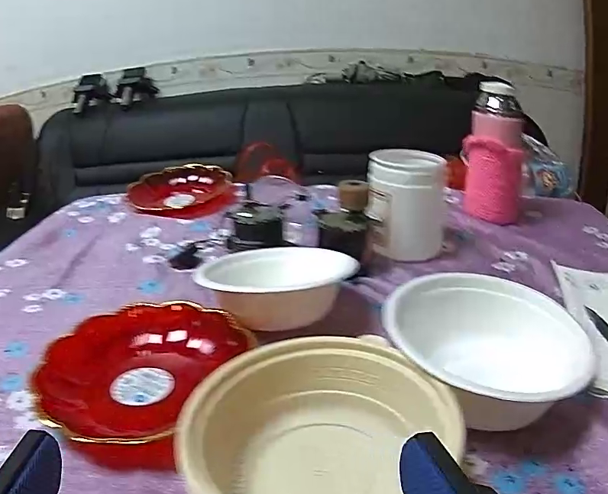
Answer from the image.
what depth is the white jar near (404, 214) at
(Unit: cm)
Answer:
48.4
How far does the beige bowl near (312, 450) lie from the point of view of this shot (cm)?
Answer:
26.2
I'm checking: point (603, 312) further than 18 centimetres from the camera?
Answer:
yes
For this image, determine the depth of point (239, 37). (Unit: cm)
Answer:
165.0
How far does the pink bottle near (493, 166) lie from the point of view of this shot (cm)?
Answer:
57.3
